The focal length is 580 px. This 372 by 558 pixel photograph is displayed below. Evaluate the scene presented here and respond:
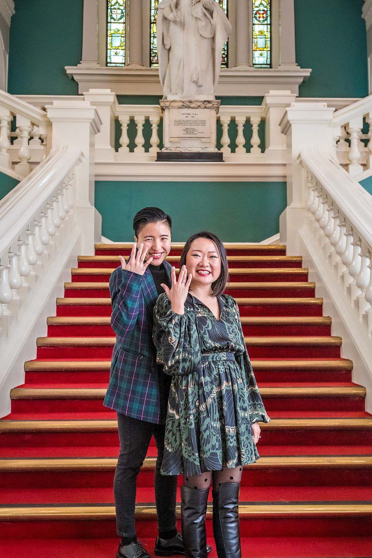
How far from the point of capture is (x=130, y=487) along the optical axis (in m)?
2.16

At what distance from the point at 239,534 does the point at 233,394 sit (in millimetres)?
646

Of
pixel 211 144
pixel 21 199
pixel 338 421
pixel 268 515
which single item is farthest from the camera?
pixel 211 144

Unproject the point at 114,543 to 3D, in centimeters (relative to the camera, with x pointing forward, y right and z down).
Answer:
(244, -30, 111)

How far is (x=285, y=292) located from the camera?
436 cm

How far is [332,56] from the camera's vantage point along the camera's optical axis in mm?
10756

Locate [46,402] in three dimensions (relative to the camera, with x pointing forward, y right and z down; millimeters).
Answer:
(3233, -775, 686)

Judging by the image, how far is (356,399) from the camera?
3.18 meters

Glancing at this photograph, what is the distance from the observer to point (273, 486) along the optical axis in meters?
2.73

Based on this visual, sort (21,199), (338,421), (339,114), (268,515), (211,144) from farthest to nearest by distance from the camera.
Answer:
(211,144) → (339,114) → (21,199) → (338,421) → (268,515)

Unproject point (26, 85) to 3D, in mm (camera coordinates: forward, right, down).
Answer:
(10690, -2894, -3524)

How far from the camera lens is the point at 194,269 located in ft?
6.90

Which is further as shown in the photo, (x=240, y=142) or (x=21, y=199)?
(x=240, y=142)

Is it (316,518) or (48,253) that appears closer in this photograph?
(316,518)

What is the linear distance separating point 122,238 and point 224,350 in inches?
184

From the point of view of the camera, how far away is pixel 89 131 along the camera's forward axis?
5.43m

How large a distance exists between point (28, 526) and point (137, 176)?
15.4ft

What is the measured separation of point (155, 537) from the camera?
247cm

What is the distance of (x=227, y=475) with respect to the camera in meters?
2.00

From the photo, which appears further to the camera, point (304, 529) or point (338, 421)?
point (338, 421)

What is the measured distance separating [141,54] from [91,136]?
5670mm

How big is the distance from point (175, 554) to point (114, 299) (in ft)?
3.47

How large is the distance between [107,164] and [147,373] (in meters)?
4.80
